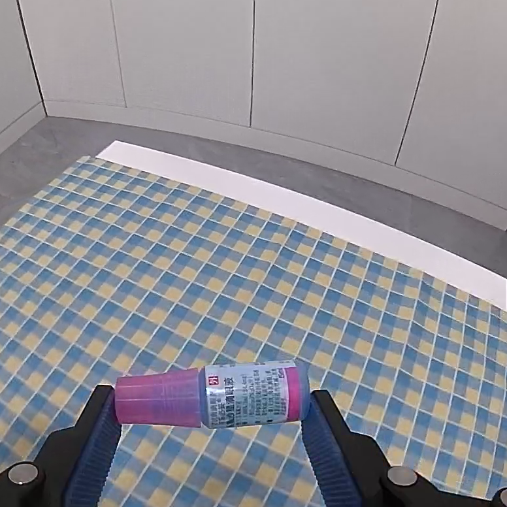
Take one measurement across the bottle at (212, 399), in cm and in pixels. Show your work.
Real size ≈ 1.8 cm
Edge pixels: (210, 366), (214, 428)
Size in pixels = √((214 − 210)² + (428 − 366)²) = 62 px
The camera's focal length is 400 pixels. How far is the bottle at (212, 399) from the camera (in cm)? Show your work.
Depth = focal length × real size / size in pixels = 400 × 1.8 / 62 = 11.6 cm
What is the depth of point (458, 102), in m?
0.839
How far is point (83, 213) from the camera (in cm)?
44.5
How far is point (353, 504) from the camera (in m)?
0.071
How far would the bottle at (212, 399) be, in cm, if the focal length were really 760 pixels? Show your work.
Depth = focal length × real size / size in pixels = 760 × 1.8 / 62 = 22.1 cm
